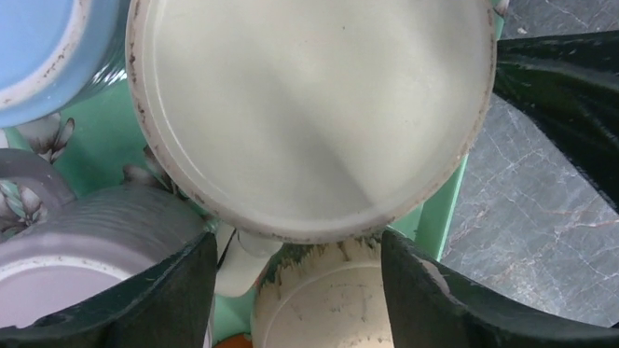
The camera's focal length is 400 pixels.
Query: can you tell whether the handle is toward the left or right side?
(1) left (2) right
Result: 1
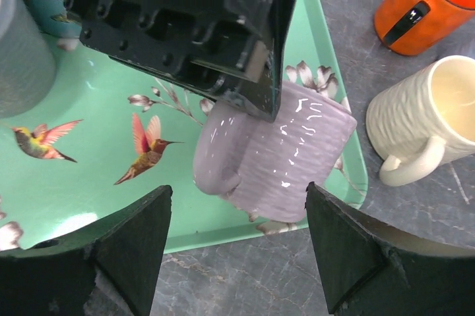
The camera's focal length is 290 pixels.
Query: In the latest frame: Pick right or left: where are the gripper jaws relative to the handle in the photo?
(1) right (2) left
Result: 2
